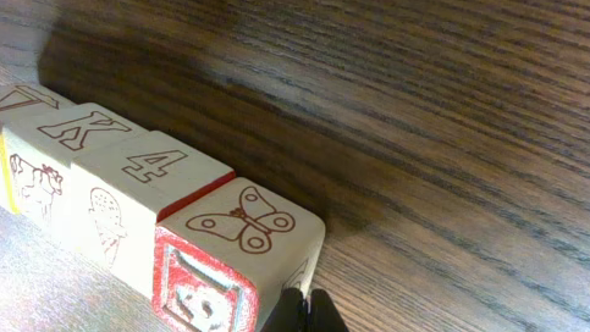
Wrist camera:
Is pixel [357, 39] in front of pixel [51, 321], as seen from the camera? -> yes
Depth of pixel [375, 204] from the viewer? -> approximately 0.10 meters
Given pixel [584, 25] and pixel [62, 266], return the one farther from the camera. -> pixel [62, 266]
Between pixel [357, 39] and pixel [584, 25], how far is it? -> approximately 0.04 meters
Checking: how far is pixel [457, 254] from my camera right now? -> approximately 0.09 meters
